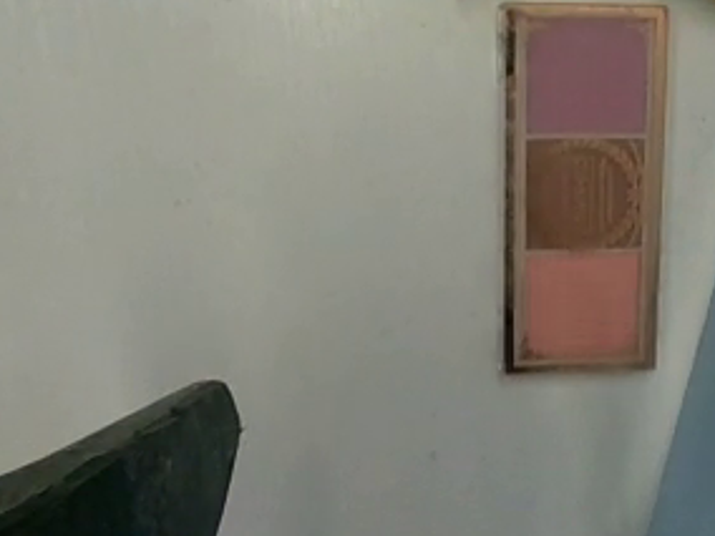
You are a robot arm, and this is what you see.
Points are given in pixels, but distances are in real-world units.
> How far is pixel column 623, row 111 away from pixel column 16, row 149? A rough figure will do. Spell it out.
sixteen centimetres
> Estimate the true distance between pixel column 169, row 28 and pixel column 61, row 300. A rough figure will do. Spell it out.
eight centimetres
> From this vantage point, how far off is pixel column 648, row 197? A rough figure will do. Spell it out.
twenty-seven centimetres
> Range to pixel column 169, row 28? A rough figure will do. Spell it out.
twenty-seven centimetres
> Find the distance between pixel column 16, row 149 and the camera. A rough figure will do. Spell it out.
twenty-eight centimetres
